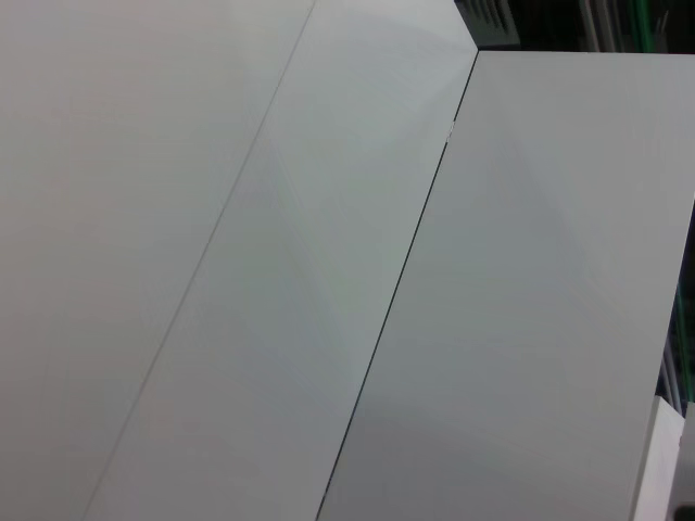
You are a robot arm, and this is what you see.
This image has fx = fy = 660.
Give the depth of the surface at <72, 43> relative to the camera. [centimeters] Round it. Approx. 59 centimeters
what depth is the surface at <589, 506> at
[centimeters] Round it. Approx. 82 centimeters
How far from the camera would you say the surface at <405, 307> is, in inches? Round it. Approx. 40 inches
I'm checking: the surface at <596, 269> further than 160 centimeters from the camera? No
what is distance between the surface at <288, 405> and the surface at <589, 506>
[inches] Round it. Approx. 16 inches
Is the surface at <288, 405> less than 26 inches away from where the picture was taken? No
